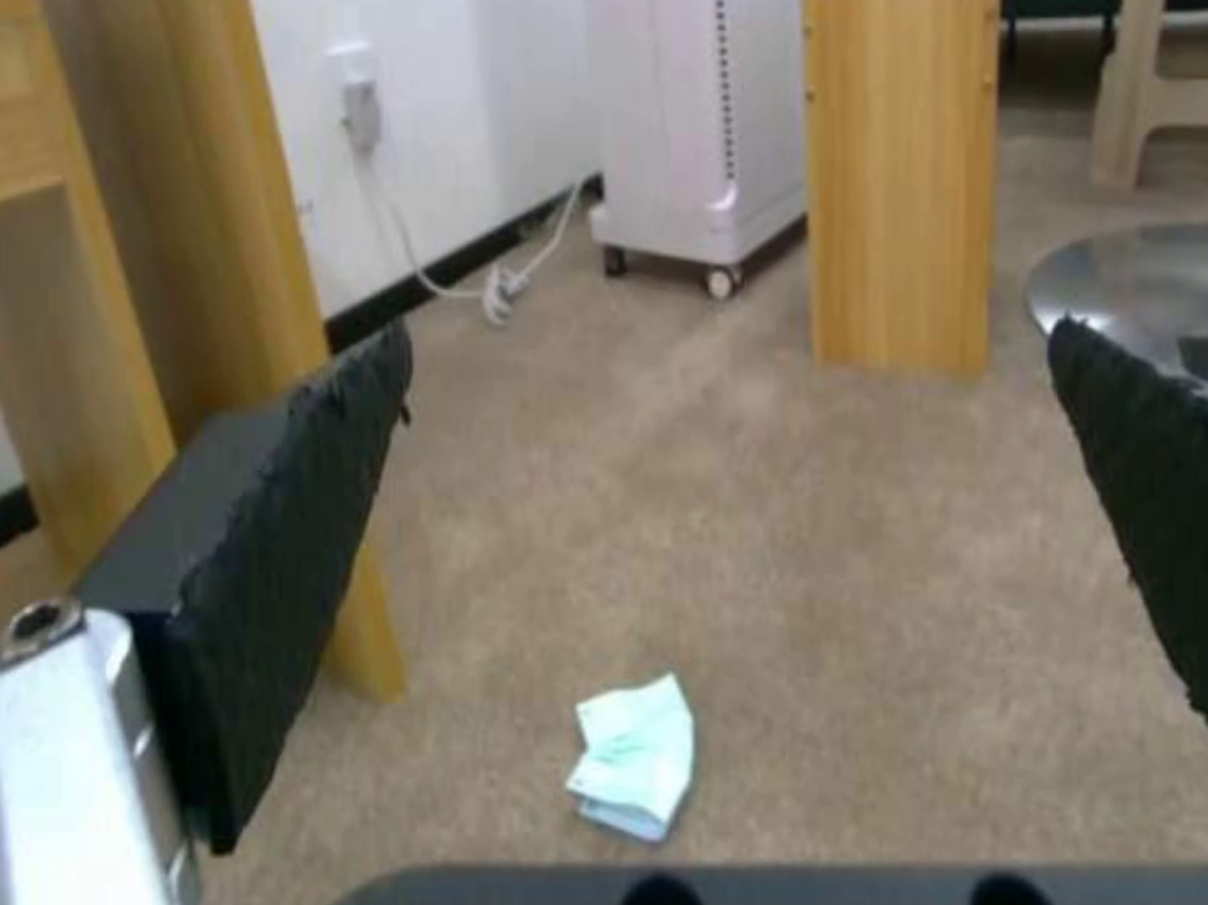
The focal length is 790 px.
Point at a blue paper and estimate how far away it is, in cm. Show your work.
Pixel: (633, 753)
Opposite edges: (584, 748), (695, 762)
Apparent span = sqrt((695 - 584)^2 + (762 - 748)^2) = 112 px
Physical span ≈ 9.4 cm
Distance from the camera = focal length * physical span / apparent span = 790 * 9.4 / 112 = 66.3 cm
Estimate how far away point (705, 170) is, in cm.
130.7
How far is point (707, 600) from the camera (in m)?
0.80
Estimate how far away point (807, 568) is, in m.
0.82
